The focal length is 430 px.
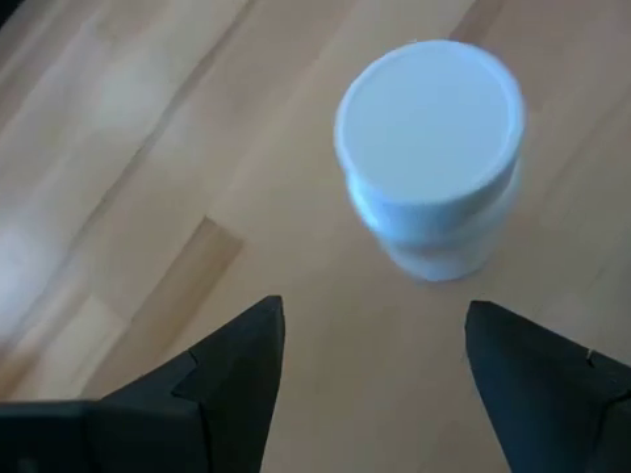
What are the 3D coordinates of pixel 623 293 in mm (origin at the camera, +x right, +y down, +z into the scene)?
(92, 17, 122)

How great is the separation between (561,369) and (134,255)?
0.529ft

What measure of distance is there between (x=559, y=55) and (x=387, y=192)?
0.116 meters

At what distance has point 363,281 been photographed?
147 mm

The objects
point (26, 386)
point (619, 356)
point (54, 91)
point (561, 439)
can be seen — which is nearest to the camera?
point (561, 439)

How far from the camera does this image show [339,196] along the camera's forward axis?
15.9 cm

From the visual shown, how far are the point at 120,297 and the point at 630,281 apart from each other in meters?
0.182

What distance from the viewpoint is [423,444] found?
0.128m

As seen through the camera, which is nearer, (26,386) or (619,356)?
(619,356)

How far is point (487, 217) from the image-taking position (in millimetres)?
89

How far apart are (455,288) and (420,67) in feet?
0.259

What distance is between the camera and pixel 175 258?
6.80 inches

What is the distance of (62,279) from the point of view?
0.613ft

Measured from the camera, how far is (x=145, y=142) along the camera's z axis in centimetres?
19.4

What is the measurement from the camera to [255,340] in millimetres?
81

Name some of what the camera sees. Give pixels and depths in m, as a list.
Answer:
- upright white pill bottle (430, 150): 0.077 m

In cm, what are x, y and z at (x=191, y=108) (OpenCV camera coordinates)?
(-5.5, -5.7, 19.1)
